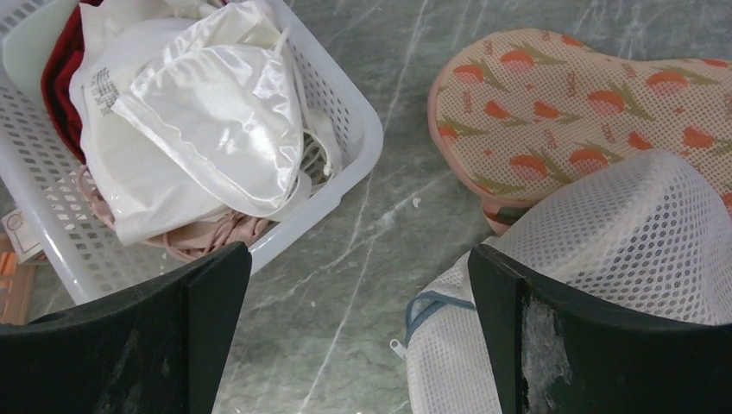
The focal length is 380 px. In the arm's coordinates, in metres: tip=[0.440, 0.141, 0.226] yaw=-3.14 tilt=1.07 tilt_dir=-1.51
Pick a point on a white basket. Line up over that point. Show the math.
White basket: at (100, 266)
Spot straight below the gripper: (391, 268)
Offset right in the picture: about -0.230 m
Offset up in the picture: about -0.001 m
Picture right, in the arm's axes = (cos(yaw), sin(yaw)) = (cos(-3.14), sin(-3.14)) = (-1.000, -0.002)
Picture up, in the arm's axes = (-sin(yaw), cos(yaw)) = (0.002, -1.000)
Move = offset right * picture right + offset up * picture up = -0.230 * (-1.000, -0.002) + (-0.001) * (0.002, -1.000) = (0.230, 0.001) m
Target = tip + move = (0.440, 0.141) + (0.230, 0.001) = (0.670, 0.142) m
Length of the move = sqrt(0.230^2 + 0.001^2) = 0.230 m
Already lined up (within 0.02 m)? 0.230 >= 0.02, so no
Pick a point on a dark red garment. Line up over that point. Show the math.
Dark red garment: at (65, 60)
Spot straight below the gripper: (391, 268)
Offset right in the picture: about -0.319 m
Offset up in the picture: about 0.203 m
Picture right, in the arm's axes = (cos(yaw), sin(yaw)) = (cos(-3.14), sin(-3.14)) = (-1.000, -0.002)
Picture up, in the arm's axes = (-sin(yaw), cos(yaw)) = (0.002, -1.000)
Move = offset right * picture right + offset up * picture up = -0.319 * (-1.000, -0.002) + 0.203 * (0.002, -1.000) = (0.319, -0.202) m
Target = tip + move = (0.440, 0.141) + (0.319, -0.202) = (0.759, -0.061) m
Length of the move = sqrt(0.319^2 + (-0.202)^2) = 0.378 m
Already lined up (within 0.02 m)? 0.378 >= 0.02, so no
